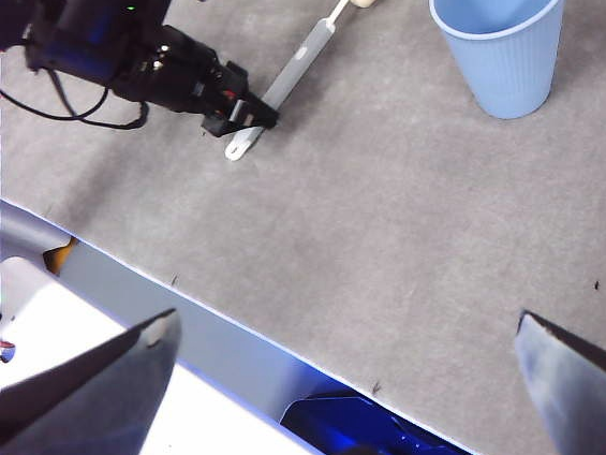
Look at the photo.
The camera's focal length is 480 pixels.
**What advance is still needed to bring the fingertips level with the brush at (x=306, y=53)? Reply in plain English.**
Around 0.393 metres to go.

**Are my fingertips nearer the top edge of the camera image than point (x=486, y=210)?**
No.

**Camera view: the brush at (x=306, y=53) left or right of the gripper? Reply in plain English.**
Left, that's it.

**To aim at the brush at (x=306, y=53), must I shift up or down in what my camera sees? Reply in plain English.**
Camera frame says up.

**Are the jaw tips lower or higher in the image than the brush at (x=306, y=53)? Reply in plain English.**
In the image, the jaw tips appear lower than the brush at (x=306, y=53).

